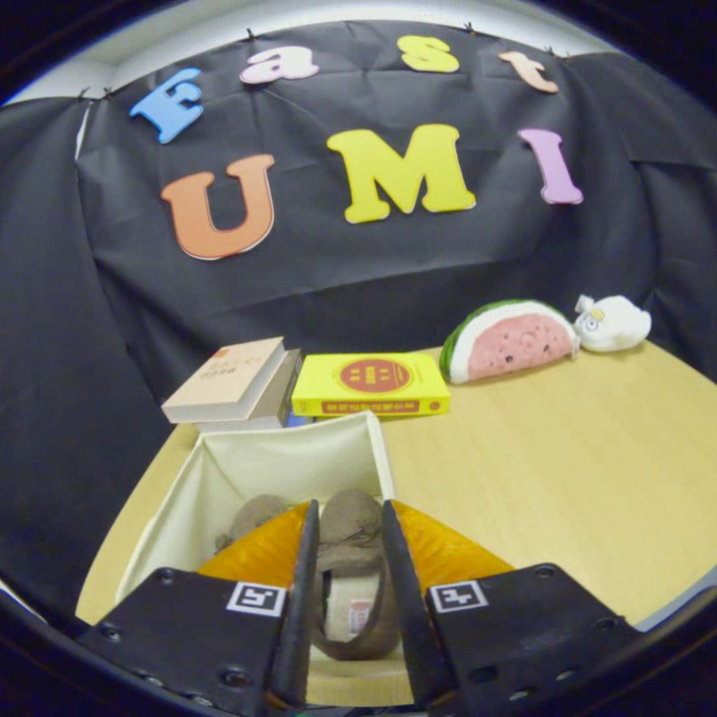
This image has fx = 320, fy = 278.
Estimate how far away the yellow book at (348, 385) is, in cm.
54.1
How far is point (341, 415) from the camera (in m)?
0.515
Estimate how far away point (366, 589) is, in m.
0.220
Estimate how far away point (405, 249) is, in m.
0.769
